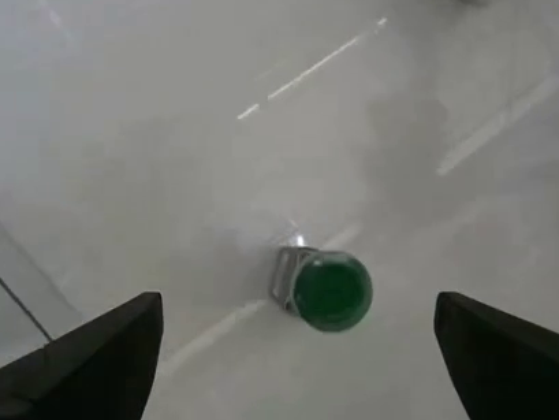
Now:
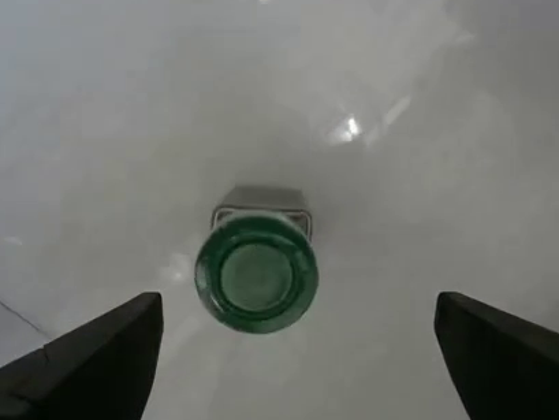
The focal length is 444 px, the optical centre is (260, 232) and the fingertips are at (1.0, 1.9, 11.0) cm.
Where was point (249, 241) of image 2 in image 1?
[329, 268]
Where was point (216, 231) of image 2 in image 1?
[306, 265]
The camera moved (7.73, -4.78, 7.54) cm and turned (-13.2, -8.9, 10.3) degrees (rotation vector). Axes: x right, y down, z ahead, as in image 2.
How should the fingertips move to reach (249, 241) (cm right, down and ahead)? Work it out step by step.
In image 1: (329, 268)
Lens distortion: small
With the camera's turn undone = (329, 268) rotated by (13.2, 8.9, -10.3) degrees = (399, 145)
Parallax in x = 399 − 249 = 150 px
Pixels from centre = 399 − 260 = 139 px
Depth = (focal length × move right − pixels from centre × move ahead) ÷ parallax = (444 × 7.73 − 139 × 7.54) ÷ 150 = (3432.12 − 1048.06) ÷ 150 = 2384.06 ÷ 150 = 15.9 cm
Right of the camera = (x − centre x) × depth ÷ focal length = (249 − 260) × 15.9 ÷ 444 = -0.4 cm
Down from the camera = (y − centre y) × depth ÷ focal length = (241 − 232) × 15.9 ÷ 444 = 0.3 cm
From the fingertips = (right, down, depth) − fingertips = (-0.4, 0.3, 15.9) − (1.0, 1.9, 11.0) = (-1.4, -1.6, 4.9) cm
Between the fingers? no
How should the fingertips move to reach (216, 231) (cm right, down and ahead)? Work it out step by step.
In image 1: (306, 265)
Lens distortion: small
With the camera's turn undone = (306, 265) rotated by (13.2, 8.9, -10.3) degrees = (374, 146)
Parallax in x = 374 − 216 = 158 px
Pixels from centre = 374 − 260 = 114 px
Depth = (focal length × move right − pixels from centre × move ahead) ÷ parallax = (444 × 7.73 − 114 × 7.54) ÷ 158 = (3432.12 − 859.56) ÷ 158 = 2572.56 ÷ 158 = 16.3 cm
Right of the camera = (x − centre x) × depth ÷ focal length = (216 − 260) × 16.3 ÷ 444 = -1.6 cm
Down from the camera = (y − centre y) × depth ÷ focal length = (231 − 232) × 16.3 ÷ 444 = 0.0 cm
From the fingertips = (right, down, depth) − fingertips = (-1.6, 0.0, 16.3) − (1.0, 1.9, 11.0) = (-2.6, -1.9, 5.3) cm
Between the fingers? no
